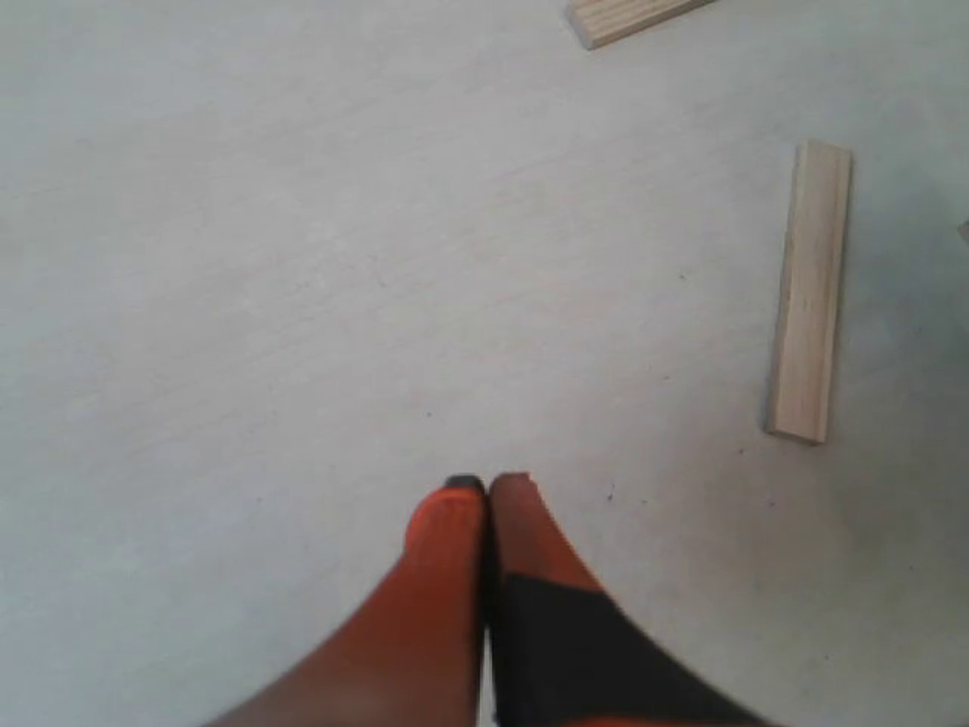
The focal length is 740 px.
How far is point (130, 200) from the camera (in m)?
0.23
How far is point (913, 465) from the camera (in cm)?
23.8
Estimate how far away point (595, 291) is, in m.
0.24
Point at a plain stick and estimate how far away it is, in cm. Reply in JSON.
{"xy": [806, 290], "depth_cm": 24.5}
